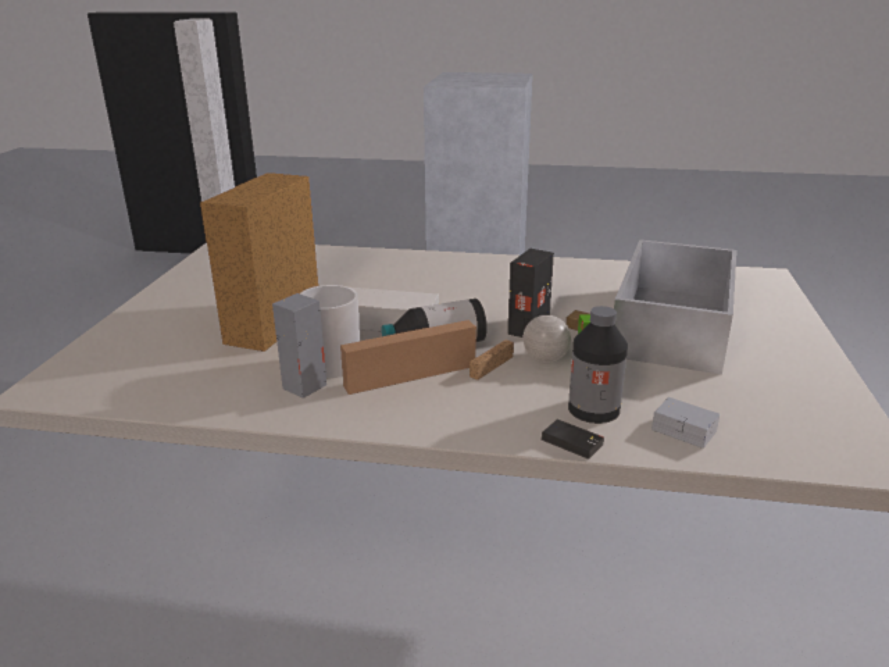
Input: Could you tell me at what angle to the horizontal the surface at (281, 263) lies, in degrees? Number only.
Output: 90
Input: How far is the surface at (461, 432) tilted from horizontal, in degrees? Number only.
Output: 0
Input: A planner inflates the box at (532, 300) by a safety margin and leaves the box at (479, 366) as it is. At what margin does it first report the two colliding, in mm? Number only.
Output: 60
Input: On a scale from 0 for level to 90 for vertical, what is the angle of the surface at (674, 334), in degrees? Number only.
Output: 90
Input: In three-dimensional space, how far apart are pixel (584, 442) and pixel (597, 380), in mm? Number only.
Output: 80
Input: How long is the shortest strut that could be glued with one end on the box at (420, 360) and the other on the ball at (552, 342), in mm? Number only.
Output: 69
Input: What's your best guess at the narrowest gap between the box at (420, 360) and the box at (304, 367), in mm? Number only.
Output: 23
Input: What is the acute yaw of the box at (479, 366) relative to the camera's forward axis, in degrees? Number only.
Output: 39
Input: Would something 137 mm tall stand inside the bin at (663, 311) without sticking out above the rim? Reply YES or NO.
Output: NO
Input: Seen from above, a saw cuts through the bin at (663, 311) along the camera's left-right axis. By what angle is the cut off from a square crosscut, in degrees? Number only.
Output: 21
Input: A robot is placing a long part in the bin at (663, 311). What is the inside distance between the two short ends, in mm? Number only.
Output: 251
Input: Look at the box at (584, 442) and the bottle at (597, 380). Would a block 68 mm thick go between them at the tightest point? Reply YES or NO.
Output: NO
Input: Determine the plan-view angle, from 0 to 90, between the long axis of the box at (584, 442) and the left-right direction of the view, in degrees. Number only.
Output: 38
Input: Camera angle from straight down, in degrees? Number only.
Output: 64
